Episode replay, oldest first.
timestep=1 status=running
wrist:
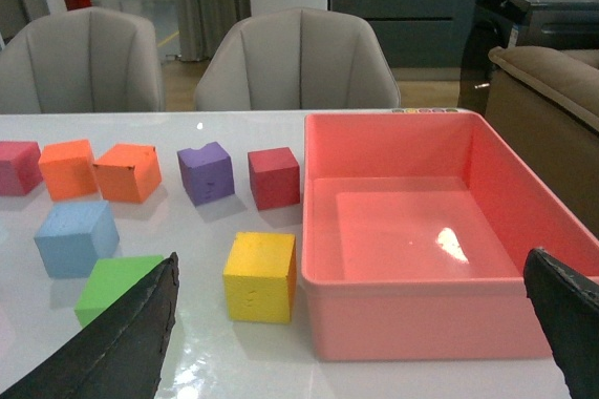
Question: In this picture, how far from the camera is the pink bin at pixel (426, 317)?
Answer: 330 mm.

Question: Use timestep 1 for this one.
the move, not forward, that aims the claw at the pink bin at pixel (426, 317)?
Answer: 91 mm right / 197 mm down.

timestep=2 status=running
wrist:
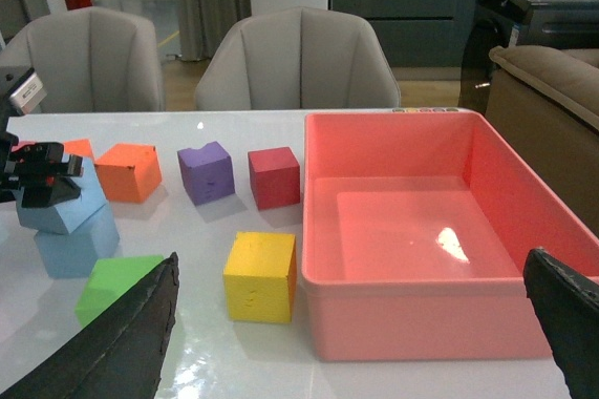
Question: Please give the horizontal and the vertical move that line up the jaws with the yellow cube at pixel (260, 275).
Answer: 45 mm left / 200 mm down.

